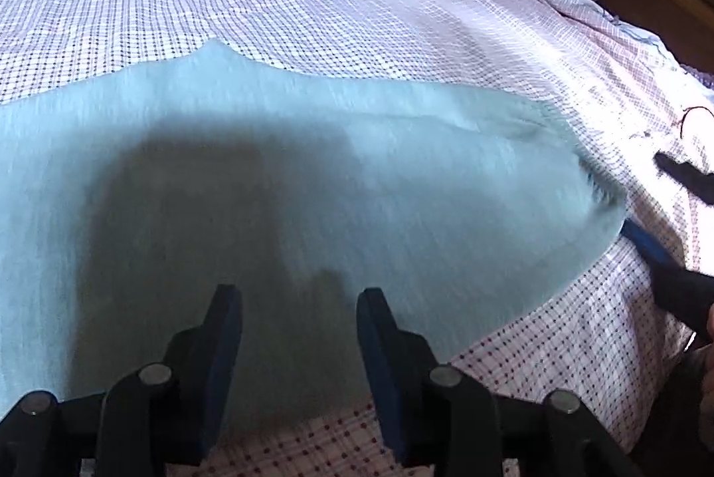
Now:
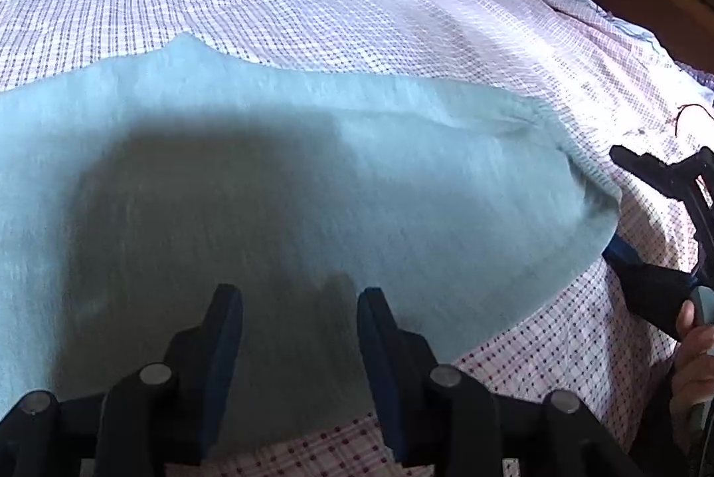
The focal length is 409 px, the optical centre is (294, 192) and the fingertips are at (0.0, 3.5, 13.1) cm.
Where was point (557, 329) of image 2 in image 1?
[566, 319]
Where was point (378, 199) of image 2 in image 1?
[393, 197]
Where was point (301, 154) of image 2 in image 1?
[324, 154]
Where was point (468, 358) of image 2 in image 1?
[486, 342]
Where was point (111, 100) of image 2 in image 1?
[146, 101]
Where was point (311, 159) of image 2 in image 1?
[333, 160]
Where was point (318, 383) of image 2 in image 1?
[321, 377]
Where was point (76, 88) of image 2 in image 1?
[112, 90]
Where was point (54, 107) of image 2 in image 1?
[91, 107]
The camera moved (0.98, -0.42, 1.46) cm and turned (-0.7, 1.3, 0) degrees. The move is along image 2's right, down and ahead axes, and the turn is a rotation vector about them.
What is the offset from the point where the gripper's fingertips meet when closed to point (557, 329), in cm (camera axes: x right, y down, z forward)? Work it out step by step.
Match in image 1: (566, 319)
Lens distortion: too large to triangulate
Depth by eye ≈ 16.7 cm
Right of the camera ≈ 13.3 cm
Down from the camera ≈ 6.9 cm
From the fingertips = (right, down, depth) - fingertips = (13.3, 6.9, 16.7) - (0.0, 3.5, 13.1) = (13.3, 3.4, 3.6) cm
Is that point where the fingertips would close? no
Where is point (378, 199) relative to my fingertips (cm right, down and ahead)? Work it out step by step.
Match in image 1: (393, 197)
Lens distortion: too large to triangulate
Depth by eye ≈ 20.1 cm
Right of the camera = (x - centre x) × depth / focal length = (378 - 294) × 20.1 / 409 = 4.1 cm
Down from the camera = (y - centre y) × depth / focal length = (199 - 192) × 20.1 / 409 = 0.3 cm
From the fingertips = (right, down, depth) - fingertips = (4.1, 0.3, 20.1) - (0.0, 3.5, 13.1) = (4.1, -3.2, 7.0) cm
Is that point where the fingertips would close? no
